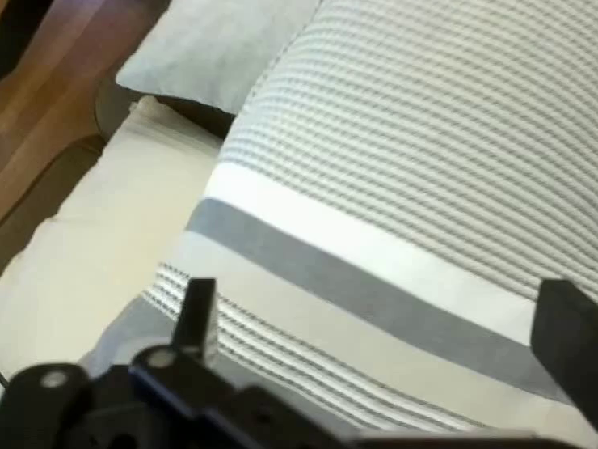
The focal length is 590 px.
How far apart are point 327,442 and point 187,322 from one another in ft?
0.181

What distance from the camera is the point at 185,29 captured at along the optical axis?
593 mm

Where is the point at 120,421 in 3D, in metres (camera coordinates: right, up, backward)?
(-0.034, -0.037, -0.109)

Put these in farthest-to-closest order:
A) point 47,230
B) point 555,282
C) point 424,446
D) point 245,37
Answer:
point 47,230, point 245,37, point 555,282, point 424,446

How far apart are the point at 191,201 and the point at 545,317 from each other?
50.0cm

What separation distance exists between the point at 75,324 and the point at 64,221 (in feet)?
0.427

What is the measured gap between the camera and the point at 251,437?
8.6cm

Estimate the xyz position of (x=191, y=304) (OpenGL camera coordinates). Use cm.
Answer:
(-2.6, -1.9, -14.0)

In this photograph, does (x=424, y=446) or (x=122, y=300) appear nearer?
(x=424, y=446)

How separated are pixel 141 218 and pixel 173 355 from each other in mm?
528

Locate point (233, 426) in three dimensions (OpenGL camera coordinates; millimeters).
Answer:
(-10, -30, -88)

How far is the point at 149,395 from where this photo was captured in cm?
10.7

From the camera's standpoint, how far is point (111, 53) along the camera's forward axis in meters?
1.367

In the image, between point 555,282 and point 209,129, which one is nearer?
point 555,282

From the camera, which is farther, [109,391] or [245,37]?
[245,37]

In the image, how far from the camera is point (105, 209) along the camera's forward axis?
2.093ft

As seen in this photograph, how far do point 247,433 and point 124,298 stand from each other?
1.724ft

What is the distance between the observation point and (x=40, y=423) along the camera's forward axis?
0.093m

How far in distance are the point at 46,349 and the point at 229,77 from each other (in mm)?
329

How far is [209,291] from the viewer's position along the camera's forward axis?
0.485ft

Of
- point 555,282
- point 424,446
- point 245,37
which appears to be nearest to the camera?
point 424,446

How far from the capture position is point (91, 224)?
63.3 cm

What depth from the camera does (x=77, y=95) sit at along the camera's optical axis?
1.397 m
